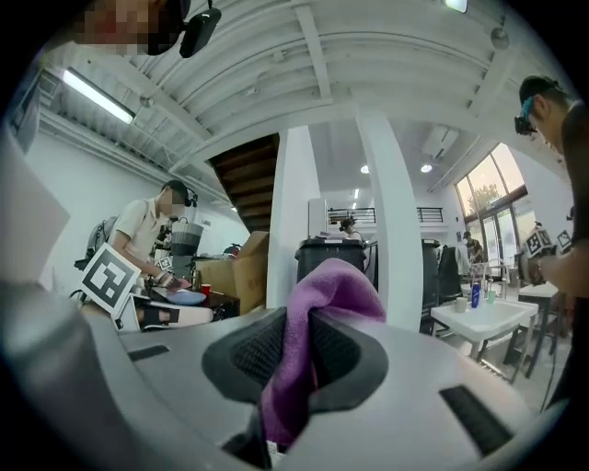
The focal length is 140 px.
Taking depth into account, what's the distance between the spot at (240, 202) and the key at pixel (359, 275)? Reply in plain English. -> I can't spot any key.
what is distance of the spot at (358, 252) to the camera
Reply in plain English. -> Around 3.4 ft.
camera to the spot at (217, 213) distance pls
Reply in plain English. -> Depth: 11.6 ft.
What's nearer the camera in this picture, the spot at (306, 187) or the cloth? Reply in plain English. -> Pretty sure it's the cloth.
